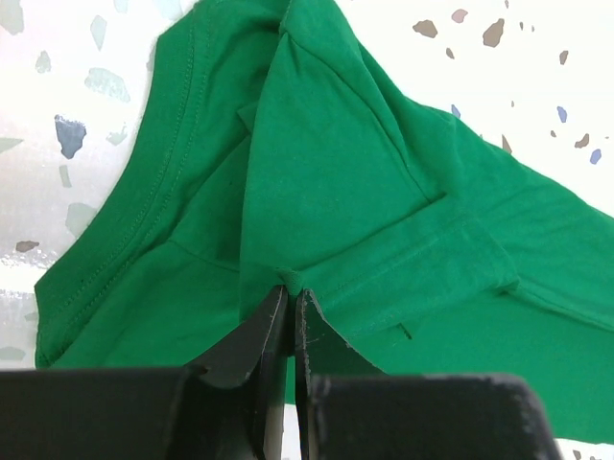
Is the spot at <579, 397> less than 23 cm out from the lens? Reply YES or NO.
NO
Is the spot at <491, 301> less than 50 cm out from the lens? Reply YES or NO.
YES
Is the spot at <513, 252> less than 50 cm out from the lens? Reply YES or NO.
YES
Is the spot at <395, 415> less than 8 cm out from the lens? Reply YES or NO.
YES
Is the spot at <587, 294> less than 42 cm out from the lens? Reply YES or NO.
YES
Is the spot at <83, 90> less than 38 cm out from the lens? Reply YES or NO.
YES
